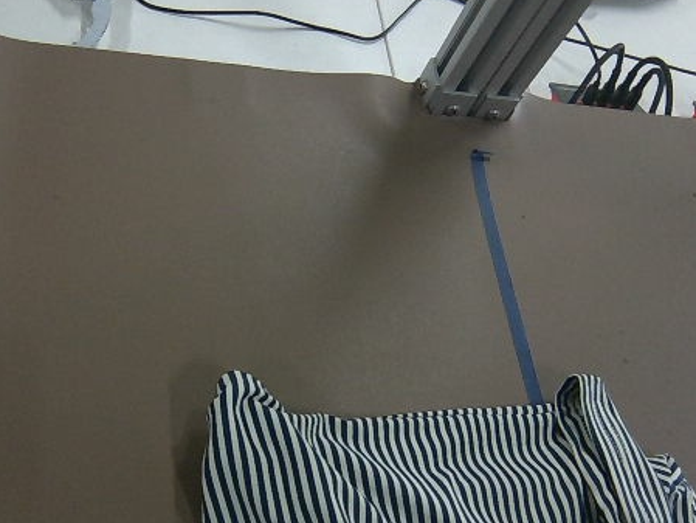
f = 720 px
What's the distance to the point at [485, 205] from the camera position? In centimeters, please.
50.0 centimeters.

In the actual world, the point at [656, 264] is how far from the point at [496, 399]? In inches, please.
Straight line: 7.0 inches.

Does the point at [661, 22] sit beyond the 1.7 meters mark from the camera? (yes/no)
no

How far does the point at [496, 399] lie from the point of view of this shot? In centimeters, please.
Its depth is about 42.8 centimeters.

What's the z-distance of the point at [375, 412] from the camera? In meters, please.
The camera is 0.401 meters from the point at [375, 412].

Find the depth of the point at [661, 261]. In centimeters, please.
I'd say 52.7 centimeters.

